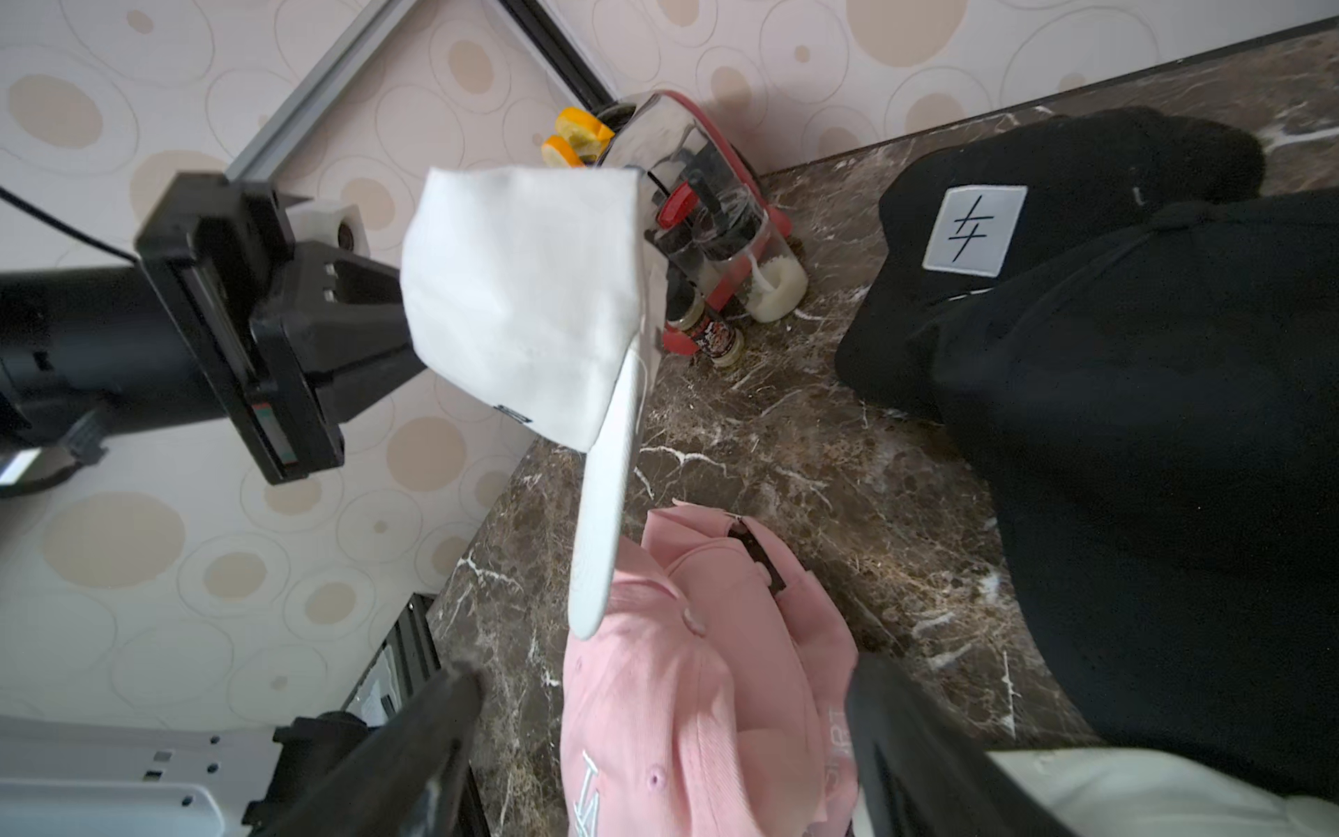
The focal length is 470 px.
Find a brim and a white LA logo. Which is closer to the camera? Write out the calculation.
Brim: pixel (1192, 658), depth ~ 17.6 cm
White LA logo: pixel (588, 806), depth ~ 21.4 cm
Depths: 17.6 < 21.4
Answer: brim
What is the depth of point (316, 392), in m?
0.181
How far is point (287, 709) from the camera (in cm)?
63.8
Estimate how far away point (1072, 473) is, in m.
0.190
